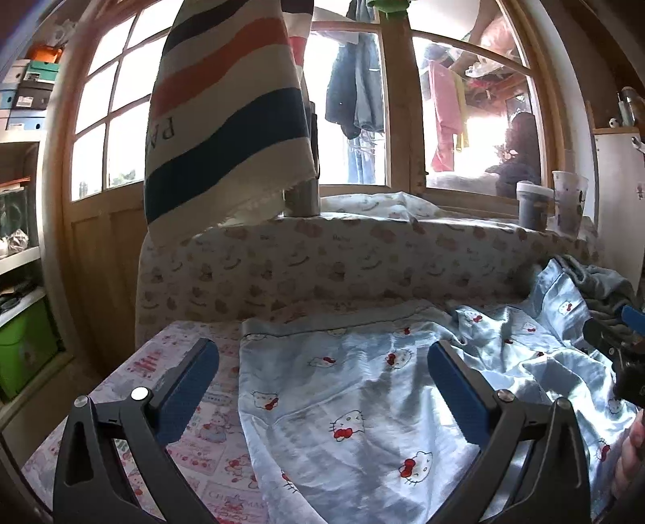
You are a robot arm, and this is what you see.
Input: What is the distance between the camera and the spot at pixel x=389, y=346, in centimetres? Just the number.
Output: 28.0
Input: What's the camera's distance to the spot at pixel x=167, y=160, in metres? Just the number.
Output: 0.247
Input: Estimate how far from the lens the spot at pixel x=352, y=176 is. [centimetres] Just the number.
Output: 101.4
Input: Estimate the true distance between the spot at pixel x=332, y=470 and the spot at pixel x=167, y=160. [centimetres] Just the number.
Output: 36.1
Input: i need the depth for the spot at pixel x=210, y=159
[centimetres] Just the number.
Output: 23.9
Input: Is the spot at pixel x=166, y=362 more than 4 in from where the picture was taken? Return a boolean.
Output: True
